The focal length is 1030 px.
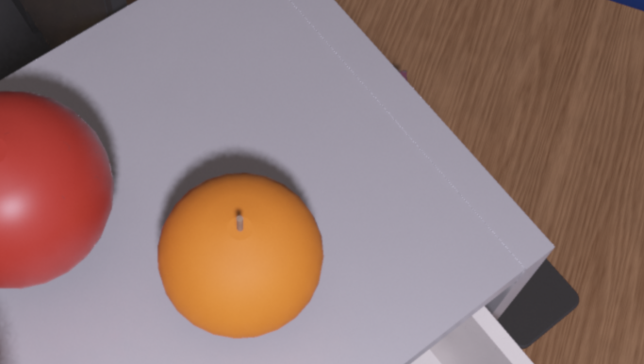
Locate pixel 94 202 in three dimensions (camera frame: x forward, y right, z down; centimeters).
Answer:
(40.3, -8.9, 0.8)

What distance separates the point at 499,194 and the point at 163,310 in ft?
0.525

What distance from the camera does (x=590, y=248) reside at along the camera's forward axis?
0.930m

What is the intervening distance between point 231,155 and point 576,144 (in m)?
0.575

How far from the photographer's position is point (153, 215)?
45.7 centimetres

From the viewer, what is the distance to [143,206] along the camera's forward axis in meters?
0.458

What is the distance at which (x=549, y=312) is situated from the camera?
35.25 inches

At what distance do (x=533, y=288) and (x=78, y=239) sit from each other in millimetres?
579

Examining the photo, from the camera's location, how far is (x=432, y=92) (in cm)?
98.4

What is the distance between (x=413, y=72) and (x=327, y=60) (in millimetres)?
508

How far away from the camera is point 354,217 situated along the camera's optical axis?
0.462m

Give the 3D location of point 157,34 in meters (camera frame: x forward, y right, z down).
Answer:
(0.494, -0.079, -0.071)

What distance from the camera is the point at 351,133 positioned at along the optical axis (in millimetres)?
479

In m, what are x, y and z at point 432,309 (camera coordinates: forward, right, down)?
(0.448, 0.048, 0.056)

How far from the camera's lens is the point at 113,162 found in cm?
46.6

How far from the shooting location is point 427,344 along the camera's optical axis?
441 millimetres
